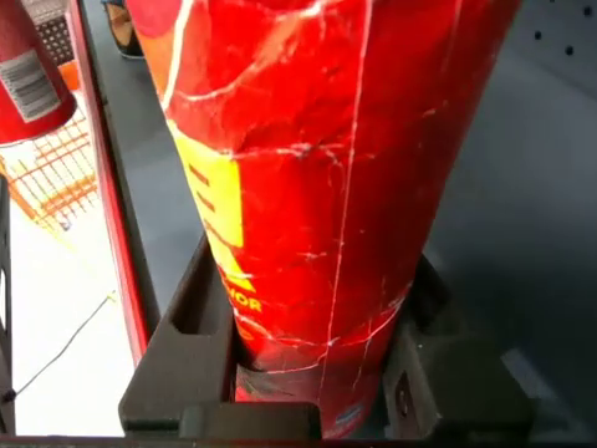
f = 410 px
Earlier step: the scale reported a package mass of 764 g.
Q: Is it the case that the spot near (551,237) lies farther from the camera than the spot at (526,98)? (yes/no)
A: No
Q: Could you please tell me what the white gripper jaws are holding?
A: The jaws are actually black; they hold a red package.
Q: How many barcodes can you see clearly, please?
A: Just one.
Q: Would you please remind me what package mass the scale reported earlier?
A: The scale reported a package mass of 764 g.
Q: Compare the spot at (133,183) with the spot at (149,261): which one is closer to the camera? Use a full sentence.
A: Of the spot at (133,183) and the spot at (149,261), the lower depth value goes to the spot at (149,261).
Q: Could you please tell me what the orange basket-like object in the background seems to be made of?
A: It seems to be made of wire or thin bars.
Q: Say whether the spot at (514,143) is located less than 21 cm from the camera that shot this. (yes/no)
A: No
